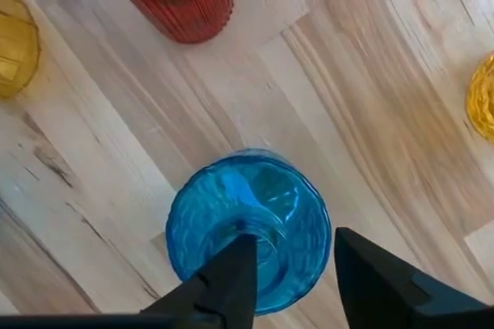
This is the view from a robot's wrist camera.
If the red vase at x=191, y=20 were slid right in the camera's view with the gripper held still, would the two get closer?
Yes.
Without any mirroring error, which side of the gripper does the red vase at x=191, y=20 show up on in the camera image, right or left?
Left.
